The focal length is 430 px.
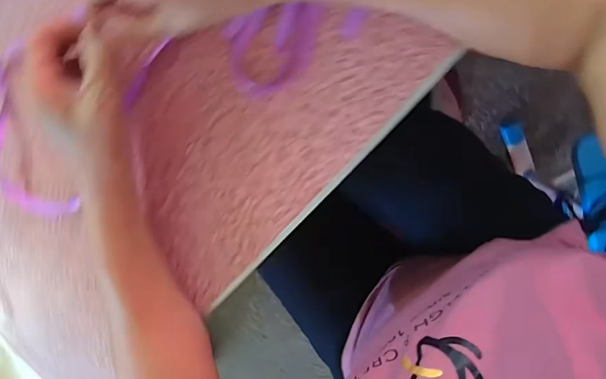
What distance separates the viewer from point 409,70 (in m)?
0.285

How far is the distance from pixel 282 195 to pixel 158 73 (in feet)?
0.433

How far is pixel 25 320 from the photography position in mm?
369

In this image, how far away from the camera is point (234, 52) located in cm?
29.1

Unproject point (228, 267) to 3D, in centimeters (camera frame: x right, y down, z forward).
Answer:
(-5.9, 6.2, 32.9)

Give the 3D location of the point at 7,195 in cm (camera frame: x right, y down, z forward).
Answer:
(-28.6, 0.5, 34.1)

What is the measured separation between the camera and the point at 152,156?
317 mm

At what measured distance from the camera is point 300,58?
0.288 meters

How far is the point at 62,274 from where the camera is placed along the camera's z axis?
353mm

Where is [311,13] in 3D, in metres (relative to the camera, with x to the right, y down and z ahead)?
(0.007, -0.123, 0.279)

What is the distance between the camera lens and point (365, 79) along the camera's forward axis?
0.289 metres

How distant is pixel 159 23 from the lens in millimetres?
230

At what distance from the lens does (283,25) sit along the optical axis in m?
0.283
